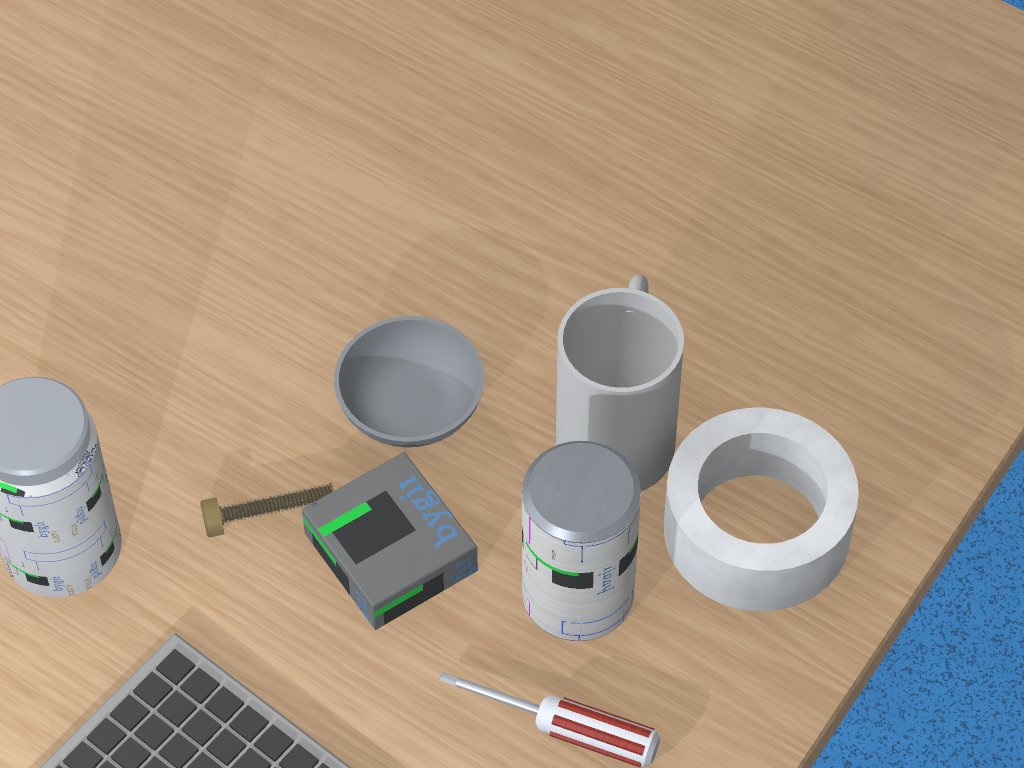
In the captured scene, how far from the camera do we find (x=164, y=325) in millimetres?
1767

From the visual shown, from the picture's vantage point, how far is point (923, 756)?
2547mm

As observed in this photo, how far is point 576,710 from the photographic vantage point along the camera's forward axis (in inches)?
62.67

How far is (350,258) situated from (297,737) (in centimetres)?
34.6

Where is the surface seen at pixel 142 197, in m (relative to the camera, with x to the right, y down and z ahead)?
(-0.240, -0.121, 1.823)

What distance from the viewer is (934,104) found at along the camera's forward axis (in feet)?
6.112

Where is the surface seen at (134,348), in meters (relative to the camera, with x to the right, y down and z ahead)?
(-0.236, -0.022, 1.757)

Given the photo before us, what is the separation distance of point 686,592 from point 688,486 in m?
0.065

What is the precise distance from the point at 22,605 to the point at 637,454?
0.373 m

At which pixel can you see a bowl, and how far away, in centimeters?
(409,381), 173.8 centimeters

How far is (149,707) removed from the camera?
5.261ft

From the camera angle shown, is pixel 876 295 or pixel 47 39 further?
pixel 47 39

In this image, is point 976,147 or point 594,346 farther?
point 976,147

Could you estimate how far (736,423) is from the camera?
166.8 centimetres

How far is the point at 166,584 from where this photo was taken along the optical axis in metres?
1.664

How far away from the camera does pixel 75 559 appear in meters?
1.623

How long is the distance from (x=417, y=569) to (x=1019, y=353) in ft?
1.344

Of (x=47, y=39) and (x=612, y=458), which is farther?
(x=47, y=39)
